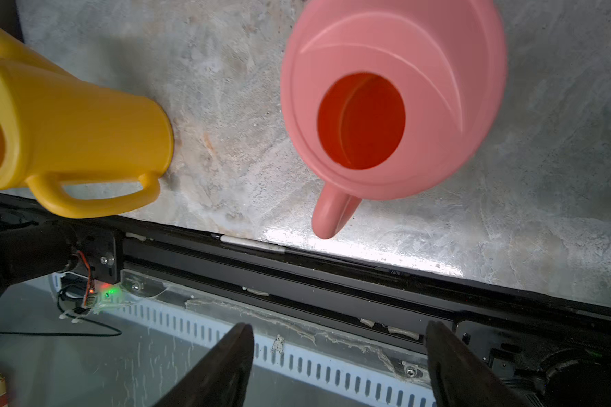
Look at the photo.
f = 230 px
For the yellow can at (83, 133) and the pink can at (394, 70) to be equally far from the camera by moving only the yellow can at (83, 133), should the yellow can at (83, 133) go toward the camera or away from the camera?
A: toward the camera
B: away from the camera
A
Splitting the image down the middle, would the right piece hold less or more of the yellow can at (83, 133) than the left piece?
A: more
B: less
B
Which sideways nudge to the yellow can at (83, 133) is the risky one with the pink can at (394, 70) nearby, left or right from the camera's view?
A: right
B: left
A
